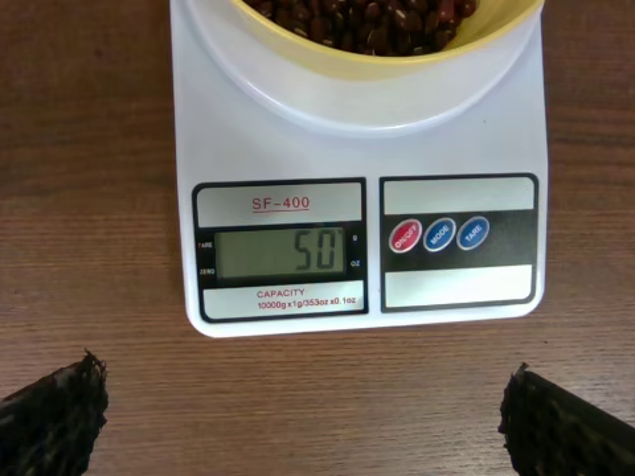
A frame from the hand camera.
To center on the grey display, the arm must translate left.
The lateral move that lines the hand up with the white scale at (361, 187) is 21 mm to the right.
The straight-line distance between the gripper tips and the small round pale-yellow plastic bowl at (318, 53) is 84 mm.
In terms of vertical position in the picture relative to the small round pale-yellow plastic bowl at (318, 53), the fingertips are further down.
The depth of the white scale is 172 mm.
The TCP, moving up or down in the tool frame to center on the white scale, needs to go 15 mm up.
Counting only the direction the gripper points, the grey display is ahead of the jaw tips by 82 mm.
